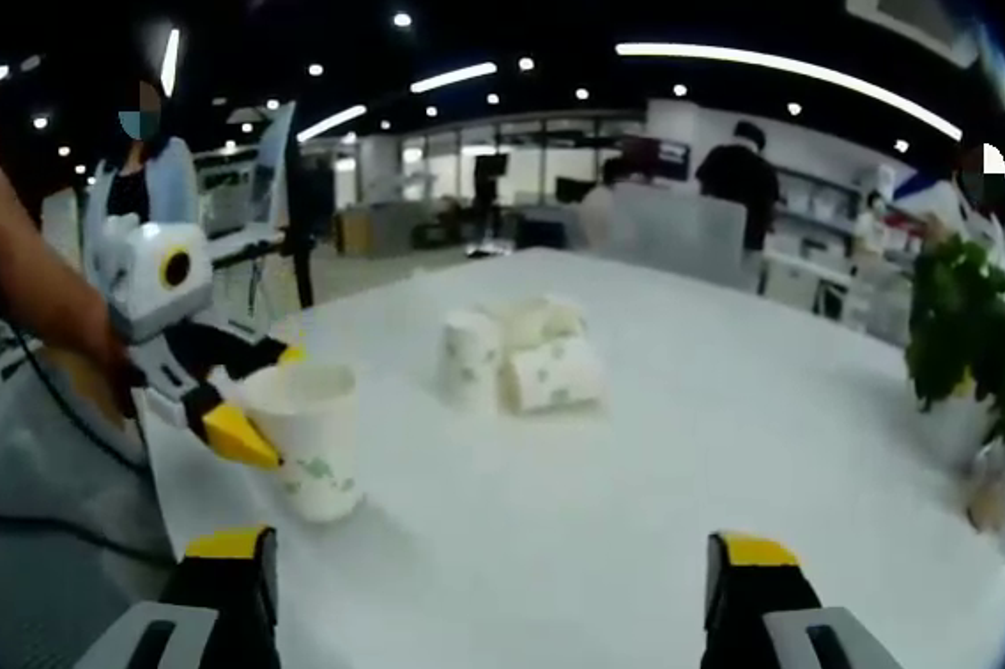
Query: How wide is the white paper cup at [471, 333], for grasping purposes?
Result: About 57 millimetres
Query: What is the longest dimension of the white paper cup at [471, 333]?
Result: About 93 millimetres
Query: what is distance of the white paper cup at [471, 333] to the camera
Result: About 333 millimetres
